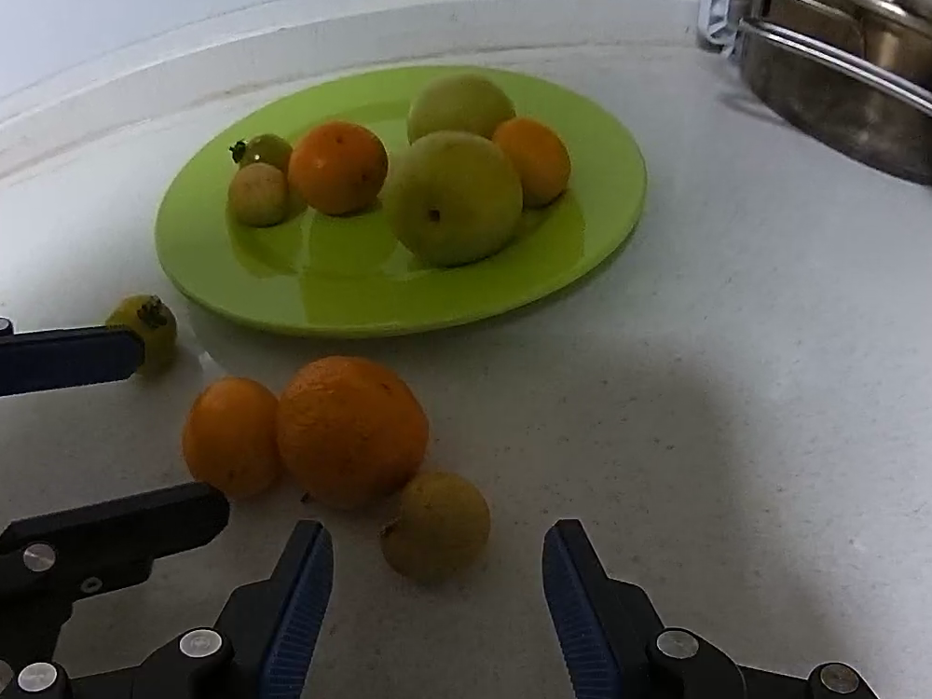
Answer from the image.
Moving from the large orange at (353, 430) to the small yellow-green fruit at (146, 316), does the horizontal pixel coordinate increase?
no
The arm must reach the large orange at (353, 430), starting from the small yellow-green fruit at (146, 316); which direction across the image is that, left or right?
right
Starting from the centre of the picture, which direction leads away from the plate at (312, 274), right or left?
right
